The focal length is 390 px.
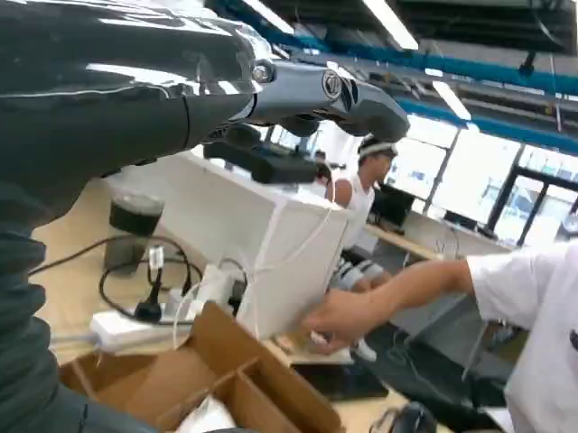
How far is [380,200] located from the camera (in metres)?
2.410

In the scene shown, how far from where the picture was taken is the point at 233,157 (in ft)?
2.178

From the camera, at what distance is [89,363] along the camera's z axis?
383 millimetres

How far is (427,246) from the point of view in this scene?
7.471 feet

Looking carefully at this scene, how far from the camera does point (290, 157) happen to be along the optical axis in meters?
0.657
